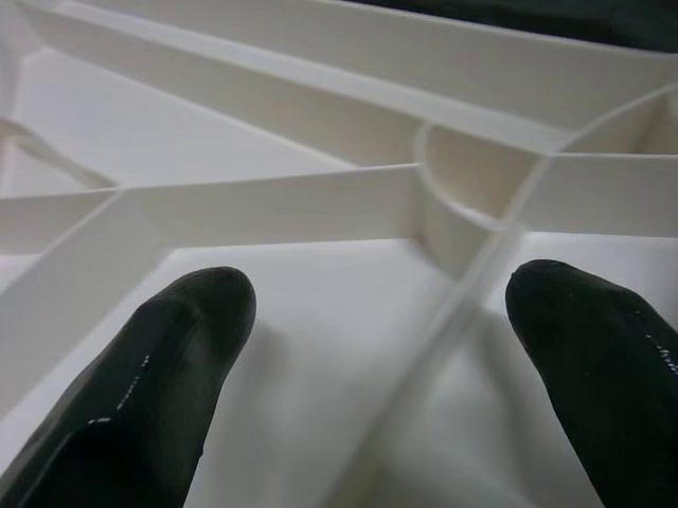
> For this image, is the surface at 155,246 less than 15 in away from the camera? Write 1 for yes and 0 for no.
1
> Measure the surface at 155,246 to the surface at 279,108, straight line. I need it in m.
roughly 0.075 m
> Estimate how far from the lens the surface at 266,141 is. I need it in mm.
roughly 185 mm
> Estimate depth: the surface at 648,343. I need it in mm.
roughly 61 mm
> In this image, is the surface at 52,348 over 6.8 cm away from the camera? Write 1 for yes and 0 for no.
1
